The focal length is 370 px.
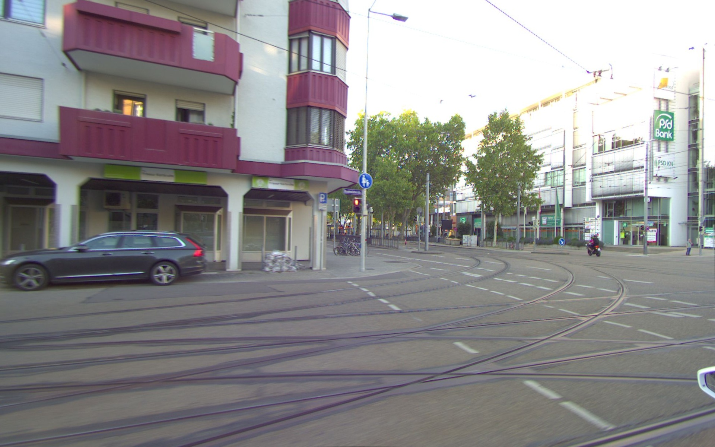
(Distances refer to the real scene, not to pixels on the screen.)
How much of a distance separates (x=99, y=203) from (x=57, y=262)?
6.69 m

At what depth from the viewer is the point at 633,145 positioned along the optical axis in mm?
50379

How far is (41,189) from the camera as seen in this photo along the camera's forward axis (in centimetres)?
1424

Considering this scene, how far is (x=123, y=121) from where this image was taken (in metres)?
10.7

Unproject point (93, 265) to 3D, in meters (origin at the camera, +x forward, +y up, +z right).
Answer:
(9.62, -0.98, -7.00)

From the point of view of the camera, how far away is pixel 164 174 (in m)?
12.3

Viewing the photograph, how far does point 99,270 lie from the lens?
963 centimetres

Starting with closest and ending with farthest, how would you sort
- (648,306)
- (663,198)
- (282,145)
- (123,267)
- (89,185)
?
(648,306), (123,267), (282,145), (89,185), (663,198)

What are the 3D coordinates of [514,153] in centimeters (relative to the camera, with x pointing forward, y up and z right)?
(4028, 771, 1700)

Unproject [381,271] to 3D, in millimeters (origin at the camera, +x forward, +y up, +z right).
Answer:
(13699, -1624, 793)

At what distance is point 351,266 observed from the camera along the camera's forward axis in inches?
581

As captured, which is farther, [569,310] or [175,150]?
[175,150]

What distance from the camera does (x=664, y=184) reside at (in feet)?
162

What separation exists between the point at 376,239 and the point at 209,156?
30.6m

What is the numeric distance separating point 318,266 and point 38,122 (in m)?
9.85

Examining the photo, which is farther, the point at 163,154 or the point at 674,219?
the point at 674,219

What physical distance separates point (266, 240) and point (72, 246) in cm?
948

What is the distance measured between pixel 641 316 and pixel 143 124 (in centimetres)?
1331

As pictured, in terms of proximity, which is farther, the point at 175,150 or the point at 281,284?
the point at 175,150

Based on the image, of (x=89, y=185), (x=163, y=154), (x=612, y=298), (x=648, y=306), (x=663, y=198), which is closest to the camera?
(x=648, y=306)

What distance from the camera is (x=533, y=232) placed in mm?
70846

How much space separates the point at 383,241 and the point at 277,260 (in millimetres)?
25810

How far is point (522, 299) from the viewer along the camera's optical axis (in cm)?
861
